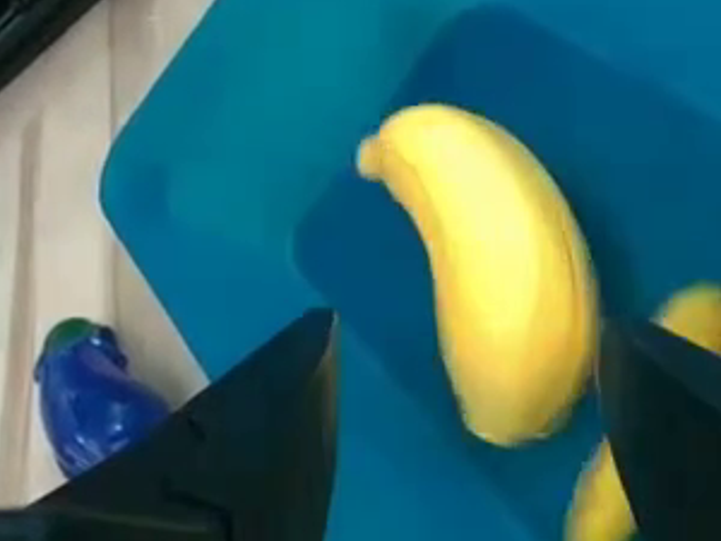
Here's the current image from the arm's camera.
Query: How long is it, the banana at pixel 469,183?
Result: ~84 mm
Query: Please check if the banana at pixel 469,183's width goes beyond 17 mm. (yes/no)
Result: Yes
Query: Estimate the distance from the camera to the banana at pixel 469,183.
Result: ~187 mm
